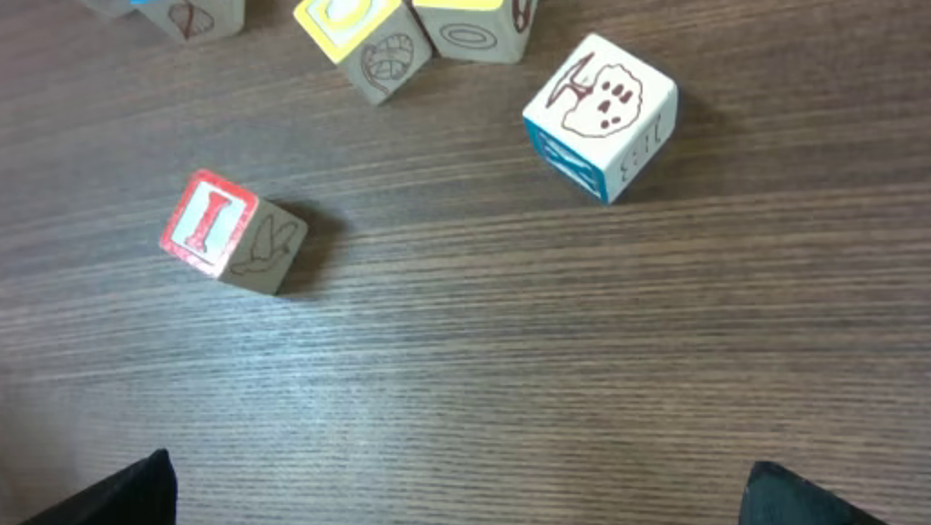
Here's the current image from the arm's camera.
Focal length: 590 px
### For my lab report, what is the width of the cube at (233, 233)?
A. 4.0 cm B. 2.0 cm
A. 4.0 cm

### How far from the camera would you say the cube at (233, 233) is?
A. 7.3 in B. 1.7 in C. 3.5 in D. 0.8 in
A. 7.3 in

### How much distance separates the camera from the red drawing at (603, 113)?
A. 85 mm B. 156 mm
B. 156 mm

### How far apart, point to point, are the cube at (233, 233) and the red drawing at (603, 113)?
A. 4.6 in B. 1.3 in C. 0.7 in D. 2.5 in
A. 4.6 in

